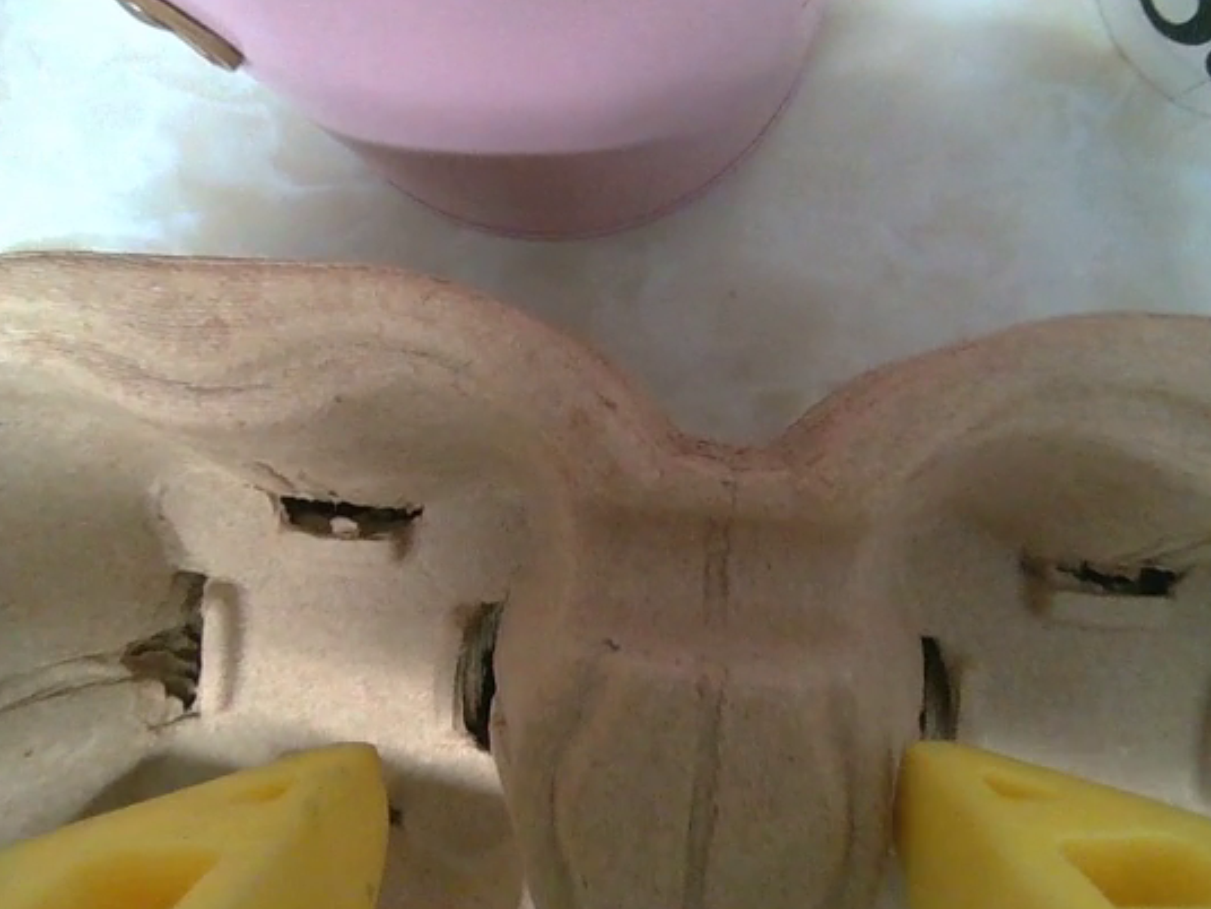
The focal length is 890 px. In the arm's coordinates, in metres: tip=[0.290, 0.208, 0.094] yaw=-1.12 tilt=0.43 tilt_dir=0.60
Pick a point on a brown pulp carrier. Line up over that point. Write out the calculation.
Brown pulp carrier: at (701, 532)
Spot straight below the gripper: (641, 786)
Error right in the image ~ 0.006 m
Error up in the image ~ 0.027 m
Image right, in the arm's axes = (cos(yaw), sin(yaw)) = (cos(-1.12), sin(-1.12)) = (0.436, -0.900)
Image up, in the arm's axes = (-sin(yaw), cos(yaw)) = (0.900, 0.436)
Move = error right * image right + error up * image up = 0.006 * (0.436, -0.900) + 0.027 * (0.900, 0.436) = (0.027, 0.006) m
New position = tip + move = (0.290, 0.208) + (0.027, 0.006) = (0.317, 0.214) m
Distance to move = sqrt(0.027**2 + 0.006**2) = 0.028 m
Lined up to begin with (within 0.02 m)? 0.028 >= 0.02, so no
